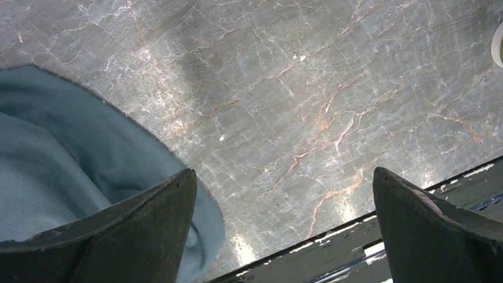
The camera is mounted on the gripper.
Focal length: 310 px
(1) Would turning the camera to the left make the blue cloth near (x=42, y=159) drift toward the edge of the frame?
A: no
B: yes
Solution: A
(2) Which way should the camera pan to push the blue cloth near (x=42, y=159) out of the frame as quickly as possible: left or right?
A: left
B: right
Solution: B
